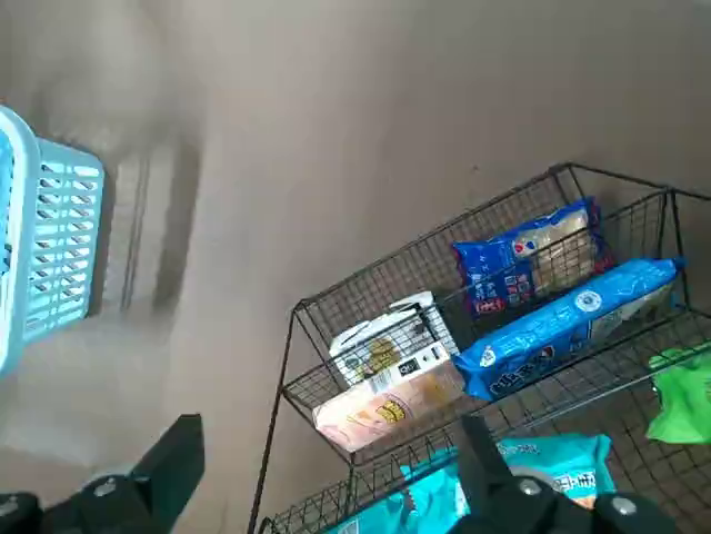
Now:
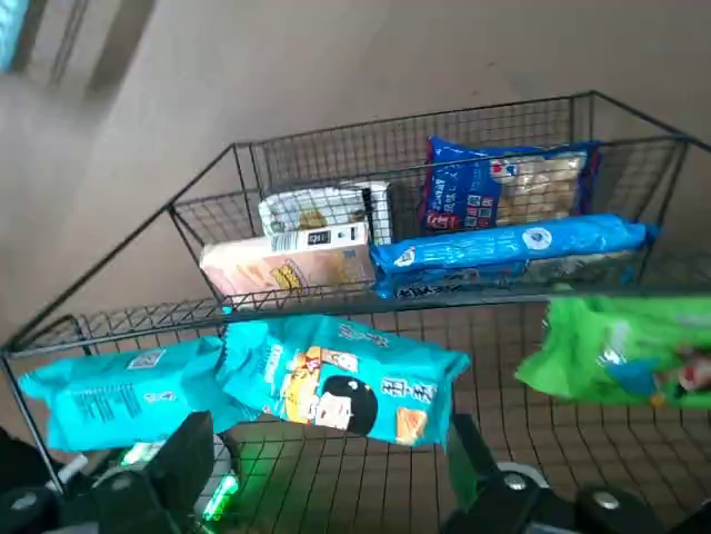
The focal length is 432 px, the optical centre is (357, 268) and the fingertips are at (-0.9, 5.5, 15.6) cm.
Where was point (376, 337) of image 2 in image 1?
[525, 446]
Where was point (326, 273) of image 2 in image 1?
[423, 393]
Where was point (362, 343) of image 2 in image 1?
[519, 455]
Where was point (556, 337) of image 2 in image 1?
[667, 397]
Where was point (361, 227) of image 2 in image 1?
[439, 345]
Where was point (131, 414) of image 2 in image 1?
out of view
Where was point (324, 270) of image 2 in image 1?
[421, 392]
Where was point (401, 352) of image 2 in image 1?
[552, 451]
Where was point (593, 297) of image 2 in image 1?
[687, 360]
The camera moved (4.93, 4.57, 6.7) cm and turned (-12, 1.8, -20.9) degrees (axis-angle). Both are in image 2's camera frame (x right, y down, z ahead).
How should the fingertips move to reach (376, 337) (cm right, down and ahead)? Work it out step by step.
Same point in image 1: (525, 446)
Lens distortion: small
Without the rotation = (525, 446) rotated by (12, -1.8, 20.9) degrees = (446, 389)
Disparity in x = 446 - 376 = 70 px
Pixels from centre = 446 - 357 = 89 px
Depth = (focal length * move right - pixels from centre * move ahead) / disparity = (432 * 4.93 - 89 * 6.7) / 70 = (2129.76 - 596.3) / 70 = 1533.46 / 70 = 21.9 cm
Right of the camera = (x - centre x) * depth / focal length = (376 - 357) * 21.9 / 432 = 1.0 cm
Down from the camera = (y - centre y) * depth / focal length = (337 - 268) * 21.9 / 432 = 3.5 cm
Offset = (right, down, depth) - fingertips = (1.0, 3.5, 21.9) - (-0.9, 5.5, 15.6) = (1.9, -2.0, 6.3) cm
Would the fingertips close on that exact spot? no
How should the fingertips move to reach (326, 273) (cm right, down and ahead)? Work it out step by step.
Same point in image 1: (423, 393)
Lens distortion: small
Without the rotation = (423, 393) rotated by (12, -1.8, 20.9) degrees = (376, 313)
Disparity in x = 376 - 326 = 50 px
Pixels from centre = 376 - 357 = 19 px
Depth = (focal length * move right - pixels from centre * move ahead) / disparity = (432 * 4.93 - 19 * 6.7) / 50 = (2129.76 - 127.3) / 50 = 2002.46 / 50 = 40.0 cm
Right of the camera = (x - centre x) * depth / focal length = (326 - 357) * 40.0 / 432 = -2.9 cm
Down from the camera = (y - centre y) * depth / focal length = (273 - 268) * 40.0 / 432 = 0.5 cm
Offset = (right, down, depth) - fingertips = (-2.9, 0.5, 40.0) - (-0.9, 5.5, 15.6) = (-2.0, -5.0, 24.4) cm
Would the fingertips close on that exact spot? no
